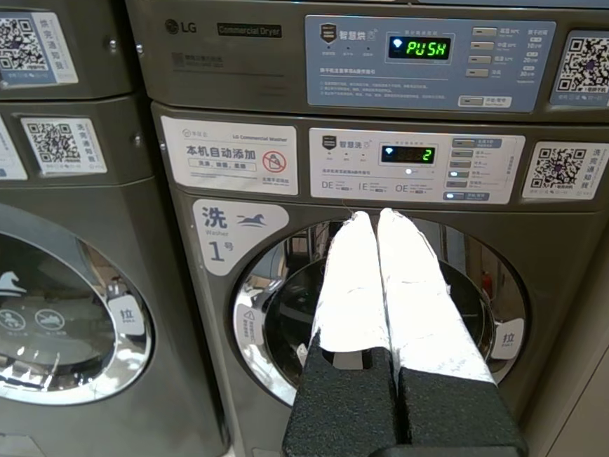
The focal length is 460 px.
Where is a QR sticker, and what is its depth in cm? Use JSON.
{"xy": [63, 137], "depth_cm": 65.5}
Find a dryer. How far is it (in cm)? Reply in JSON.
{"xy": [44, 332], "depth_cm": 91.4}
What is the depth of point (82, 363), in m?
0.972
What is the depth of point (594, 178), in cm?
63.2
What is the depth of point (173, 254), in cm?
82.3
